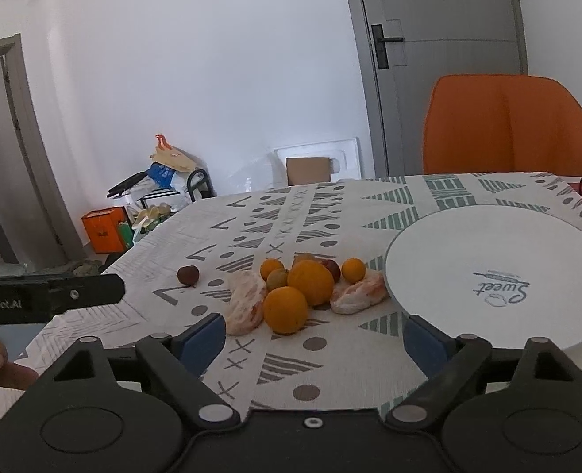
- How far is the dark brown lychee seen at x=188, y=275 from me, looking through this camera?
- Roughly 35.9 cm from the viewpoint.
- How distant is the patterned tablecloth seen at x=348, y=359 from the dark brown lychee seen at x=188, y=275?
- 21.0 cm
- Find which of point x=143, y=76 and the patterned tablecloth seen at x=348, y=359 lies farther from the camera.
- Point x=143, y=76 sits farther back.
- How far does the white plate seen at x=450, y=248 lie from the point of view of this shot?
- About 29.1 cm from the camera.
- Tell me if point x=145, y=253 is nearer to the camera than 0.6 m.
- Yep.
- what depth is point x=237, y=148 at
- Maybe 185.8 cm.
